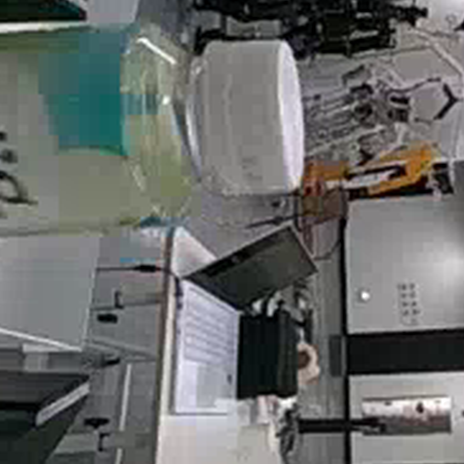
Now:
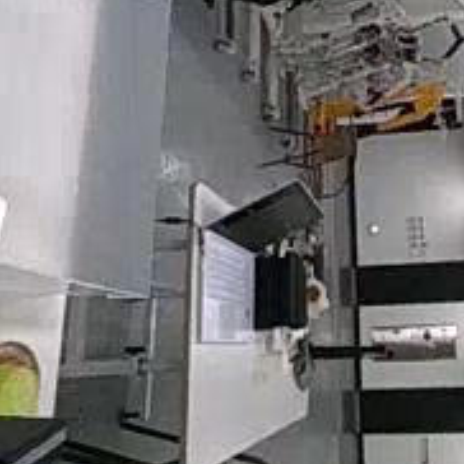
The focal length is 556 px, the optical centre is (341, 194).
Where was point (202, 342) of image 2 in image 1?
[175, 413]
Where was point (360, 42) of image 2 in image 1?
[352, 101]
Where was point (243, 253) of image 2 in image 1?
[227, 309]
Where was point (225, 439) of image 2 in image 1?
out of view
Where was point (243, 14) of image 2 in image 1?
hidden
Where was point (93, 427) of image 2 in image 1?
out of view
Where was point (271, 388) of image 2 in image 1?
out of view
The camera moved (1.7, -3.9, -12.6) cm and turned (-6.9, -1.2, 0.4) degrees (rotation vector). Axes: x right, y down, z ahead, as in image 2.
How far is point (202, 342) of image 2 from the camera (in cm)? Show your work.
Match in image 1: (175, 413)
Lens distortion: small
Corrected for the turn = (175, 413) rotated by (6.9, 1.2, -0.4) degrees = (195, 339)
Shift in x = 195 - 202 = -7 px, too small to triangulate
Depth by eye ≈ 112.5 cm
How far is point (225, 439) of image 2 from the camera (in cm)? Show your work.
Match in image 1: out of view, so can't triangulate
Depth by eye ≈ 122.9 cm
